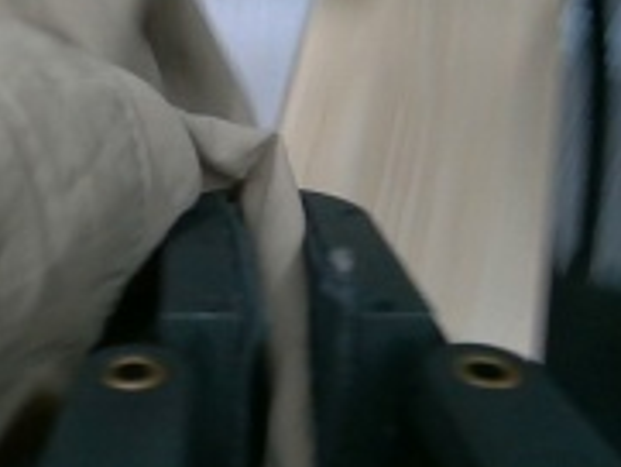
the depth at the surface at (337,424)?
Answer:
79 millimeters.
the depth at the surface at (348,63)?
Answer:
237 millimeters.
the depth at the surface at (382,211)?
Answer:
218 millimeters.
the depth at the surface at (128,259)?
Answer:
89 millimeters.
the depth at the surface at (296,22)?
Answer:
239 millimeters.
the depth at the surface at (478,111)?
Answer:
240 millimeters.
